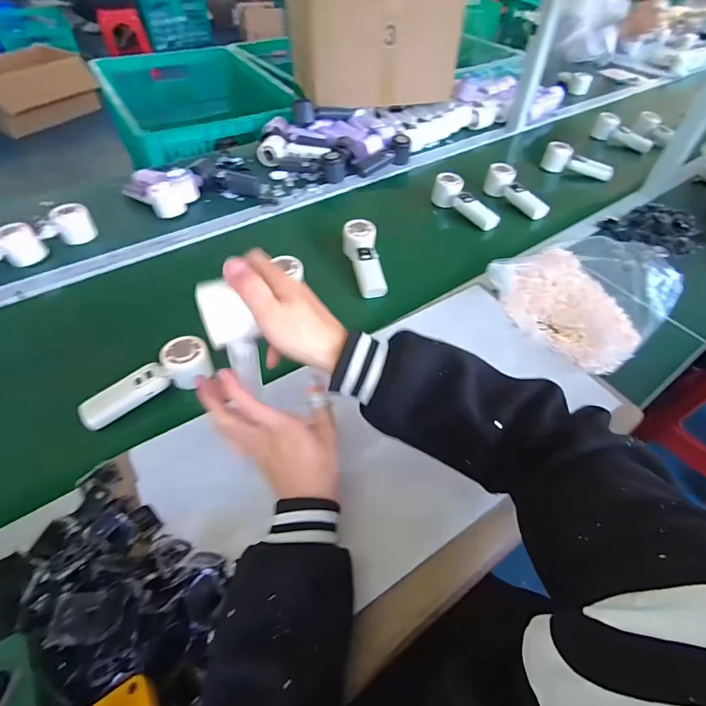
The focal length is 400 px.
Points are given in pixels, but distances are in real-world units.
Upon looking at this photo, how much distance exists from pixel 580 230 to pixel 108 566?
990 millimetres

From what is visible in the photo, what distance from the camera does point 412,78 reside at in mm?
1067

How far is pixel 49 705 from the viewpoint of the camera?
1.071 ft

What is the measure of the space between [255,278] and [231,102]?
1.482m

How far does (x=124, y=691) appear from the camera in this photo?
0.329 m

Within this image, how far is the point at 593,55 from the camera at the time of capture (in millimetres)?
1550

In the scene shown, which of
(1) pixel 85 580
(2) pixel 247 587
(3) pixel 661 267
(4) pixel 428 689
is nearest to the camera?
(4) pixel 428 689

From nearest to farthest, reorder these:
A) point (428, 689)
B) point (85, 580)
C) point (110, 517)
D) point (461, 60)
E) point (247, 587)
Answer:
point (428, 689) < point (247, 587) < point (85, 580) < point (110, 517) < point (461, 60)

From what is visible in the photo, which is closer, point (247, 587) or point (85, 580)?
point (247, 587)

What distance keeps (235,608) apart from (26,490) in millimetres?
514

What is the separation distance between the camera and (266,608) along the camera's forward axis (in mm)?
333

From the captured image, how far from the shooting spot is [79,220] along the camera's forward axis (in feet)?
2.540

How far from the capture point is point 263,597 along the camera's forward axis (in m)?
0.338

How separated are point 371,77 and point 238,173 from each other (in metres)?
0.478

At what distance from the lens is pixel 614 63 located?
1.533m

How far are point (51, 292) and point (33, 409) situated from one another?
0.651 feet

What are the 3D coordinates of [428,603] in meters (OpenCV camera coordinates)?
(0.073, 0.239, 0.376)

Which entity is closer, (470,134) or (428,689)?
(428,689)

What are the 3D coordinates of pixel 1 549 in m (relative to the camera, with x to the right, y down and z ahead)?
(-0.371, 0.208, 0.440)

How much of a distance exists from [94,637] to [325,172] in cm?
89.5

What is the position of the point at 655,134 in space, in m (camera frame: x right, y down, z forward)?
(0.888, -0.640, 1.119)

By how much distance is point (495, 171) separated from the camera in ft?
2.932

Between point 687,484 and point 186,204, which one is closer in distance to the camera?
point 186,204
